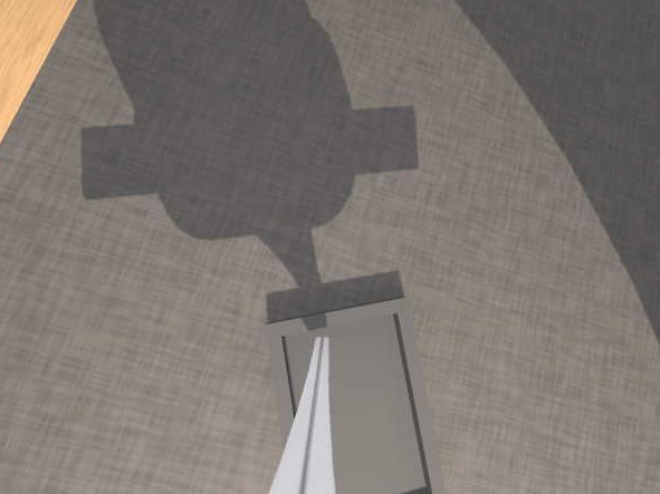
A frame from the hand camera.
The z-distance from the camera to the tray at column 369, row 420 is 141 mm.
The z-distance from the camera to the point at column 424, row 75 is 173 mm.
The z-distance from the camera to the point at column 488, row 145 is 170 mm.
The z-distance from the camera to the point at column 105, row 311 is 143 mm.
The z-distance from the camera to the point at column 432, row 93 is 172 mm.
